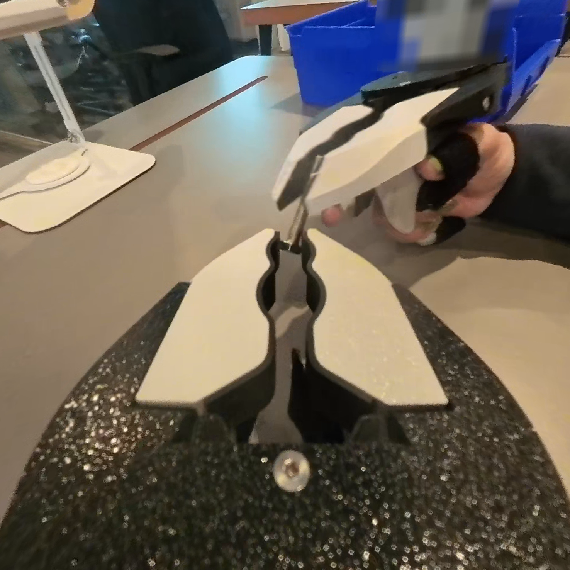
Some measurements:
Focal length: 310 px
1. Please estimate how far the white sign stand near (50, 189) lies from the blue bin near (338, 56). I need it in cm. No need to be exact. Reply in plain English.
approx 40 cm
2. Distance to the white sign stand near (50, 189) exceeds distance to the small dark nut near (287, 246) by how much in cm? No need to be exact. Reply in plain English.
24 cm.
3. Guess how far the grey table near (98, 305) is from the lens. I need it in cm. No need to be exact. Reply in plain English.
Looks like 24 cm.
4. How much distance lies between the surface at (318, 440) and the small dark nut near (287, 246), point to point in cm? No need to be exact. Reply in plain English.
10 cm or so.
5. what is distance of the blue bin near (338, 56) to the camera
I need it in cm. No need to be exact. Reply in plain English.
Close to 37 cm.
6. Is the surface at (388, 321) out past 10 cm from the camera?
nope
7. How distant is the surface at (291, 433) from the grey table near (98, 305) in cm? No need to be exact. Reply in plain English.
It's about 17 cm.
